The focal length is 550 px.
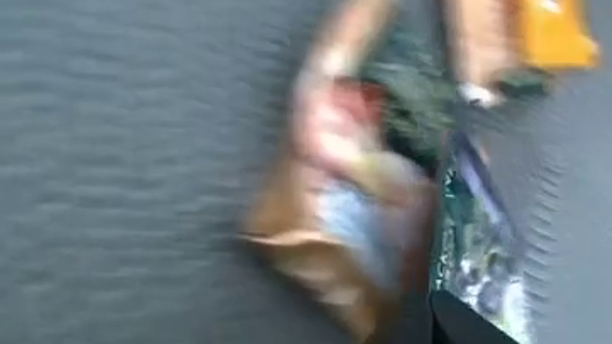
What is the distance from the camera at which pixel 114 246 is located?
99 millimetres

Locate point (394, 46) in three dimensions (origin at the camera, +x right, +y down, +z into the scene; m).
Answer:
(0.022, -0.031, 0.138)

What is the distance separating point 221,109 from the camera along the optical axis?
0.115 meters

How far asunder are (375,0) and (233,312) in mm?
79

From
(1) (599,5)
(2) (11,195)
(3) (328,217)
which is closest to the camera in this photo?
(2) (11,195)

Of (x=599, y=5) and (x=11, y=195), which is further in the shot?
(x=599, y=5)

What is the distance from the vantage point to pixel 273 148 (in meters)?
0.120

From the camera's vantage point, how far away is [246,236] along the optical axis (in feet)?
0.370

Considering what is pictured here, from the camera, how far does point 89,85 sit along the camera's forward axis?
101 millimetres

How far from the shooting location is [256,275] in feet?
0.373

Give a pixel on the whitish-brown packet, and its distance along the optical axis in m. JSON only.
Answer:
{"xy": [341, 219], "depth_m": 0.116}

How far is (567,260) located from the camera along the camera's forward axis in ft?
0.632

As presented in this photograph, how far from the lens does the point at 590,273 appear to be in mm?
203

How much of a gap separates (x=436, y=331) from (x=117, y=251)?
2.21 inches

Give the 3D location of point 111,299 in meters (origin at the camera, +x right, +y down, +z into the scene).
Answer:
(-0.033, 0.022, 0.097)

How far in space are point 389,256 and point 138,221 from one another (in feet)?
0.175

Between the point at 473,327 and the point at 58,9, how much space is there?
0.086 m

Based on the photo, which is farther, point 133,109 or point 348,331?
point 348,331
